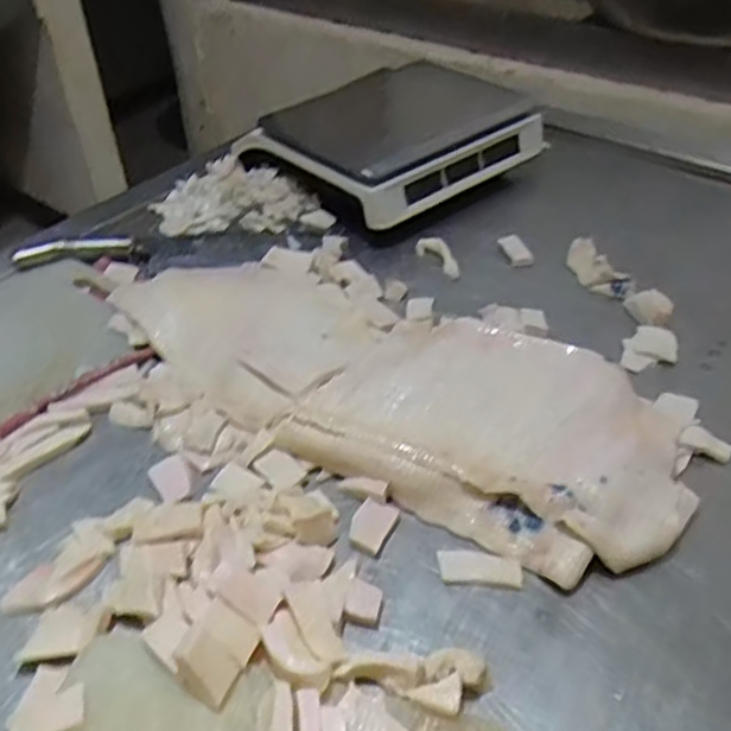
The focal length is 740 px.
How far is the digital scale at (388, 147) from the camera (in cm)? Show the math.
Opposite edges: (232, 151), (544, 141)
Real size ≈ 44.7 cm
Size in the image = √((544 − 232)² + (151 − 141)²) = 312 px
Depth = focal length × real size / size in the image = 740 × 44.7 / 312 = 106.0 cm
